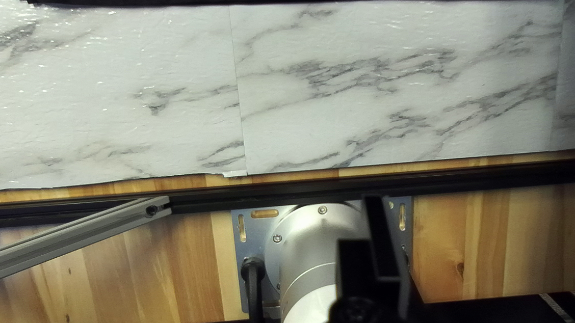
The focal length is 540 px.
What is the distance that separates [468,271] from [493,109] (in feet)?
0.59

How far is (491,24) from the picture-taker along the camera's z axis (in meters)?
0.50

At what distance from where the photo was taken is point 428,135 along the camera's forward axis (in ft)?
1.74

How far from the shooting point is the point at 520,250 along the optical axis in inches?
22.53

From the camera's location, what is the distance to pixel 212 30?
19.62 inches

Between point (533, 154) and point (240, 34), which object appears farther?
point (533, 154)

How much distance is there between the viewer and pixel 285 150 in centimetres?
53.2

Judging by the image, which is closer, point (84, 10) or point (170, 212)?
point (84, 10)

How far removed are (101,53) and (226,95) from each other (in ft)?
0.38

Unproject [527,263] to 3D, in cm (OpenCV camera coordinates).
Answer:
(26.6, 11.3, 57.6)

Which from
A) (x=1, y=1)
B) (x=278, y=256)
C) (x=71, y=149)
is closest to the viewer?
(x=1, y=1)

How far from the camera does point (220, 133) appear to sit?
52.5 cm

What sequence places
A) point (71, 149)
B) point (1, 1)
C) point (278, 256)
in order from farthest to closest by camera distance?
1. point (278, 256)
2. point (71, 149)
3. point (1, 1)

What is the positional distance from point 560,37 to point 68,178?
490 millimetres

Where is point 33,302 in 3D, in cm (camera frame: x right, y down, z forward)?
(-27.2, 15.2, 57.7)

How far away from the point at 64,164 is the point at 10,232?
9.1cm

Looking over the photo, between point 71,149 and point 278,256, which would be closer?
point 71,149

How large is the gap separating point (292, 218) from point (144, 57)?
0.21 meters

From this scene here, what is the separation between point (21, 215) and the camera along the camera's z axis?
53.2 cm

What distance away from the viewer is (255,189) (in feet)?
1.77

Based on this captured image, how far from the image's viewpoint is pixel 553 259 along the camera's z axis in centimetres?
57.5

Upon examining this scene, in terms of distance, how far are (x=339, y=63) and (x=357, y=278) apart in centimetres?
40.8

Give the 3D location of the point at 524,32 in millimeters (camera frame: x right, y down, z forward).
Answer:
(222, -120, 505)
